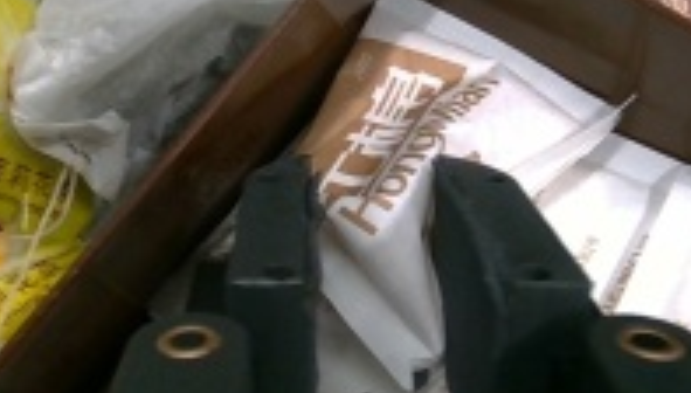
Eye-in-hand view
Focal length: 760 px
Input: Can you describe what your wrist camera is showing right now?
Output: Two dark gripper fingers are reaching into a brown container that holds white packets, with one packet between the fingers. That packet has a brown area and brown and white lettering. Outside the container on the left are a crumpled translucent plastic bag and something bright yellow.
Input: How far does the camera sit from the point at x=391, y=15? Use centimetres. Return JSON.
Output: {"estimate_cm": 11.9}
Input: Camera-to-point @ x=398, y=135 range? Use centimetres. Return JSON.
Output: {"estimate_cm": 10.5}
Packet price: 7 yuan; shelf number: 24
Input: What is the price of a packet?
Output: 7 yuan
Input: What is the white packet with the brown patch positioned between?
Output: Your two gripper fingers
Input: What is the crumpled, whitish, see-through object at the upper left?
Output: A plastic bag
